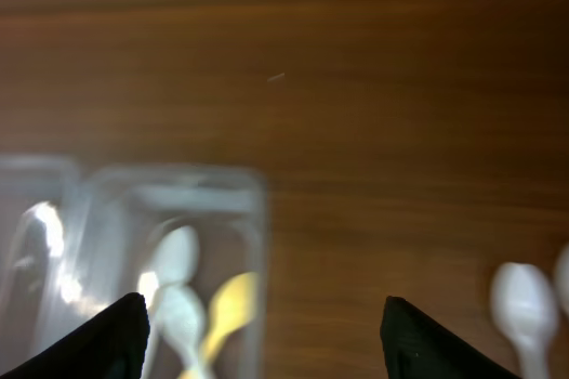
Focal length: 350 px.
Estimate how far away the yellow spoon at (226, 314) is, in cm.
31.3
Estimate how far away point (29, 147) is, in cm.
38.3
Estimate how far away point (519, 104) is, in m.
0.345
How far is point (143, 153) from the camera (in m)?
0.368
